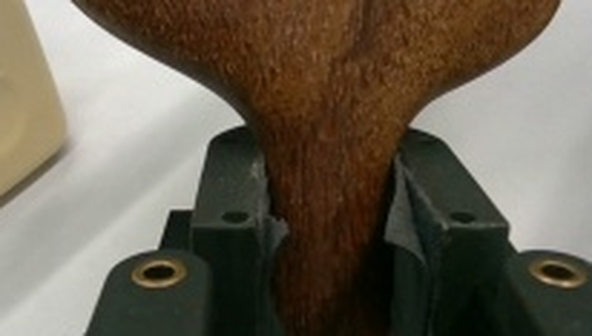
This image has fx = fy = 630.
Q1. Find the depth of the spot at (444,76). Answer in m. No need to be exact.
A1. About 0.10 metres

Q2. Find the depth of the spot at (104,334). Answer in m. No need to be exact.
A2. About 0.06 metres

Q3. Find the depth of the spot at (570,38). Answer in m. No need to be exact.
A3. About 0.34 metres

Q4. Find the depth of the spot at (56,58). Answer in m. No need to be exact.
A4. About 0.36 metres

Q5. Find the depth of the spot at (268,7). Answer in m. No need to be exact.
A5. About 0.10 metres

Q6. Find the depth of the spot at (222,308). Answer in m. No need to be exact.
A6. About 0.08 metres

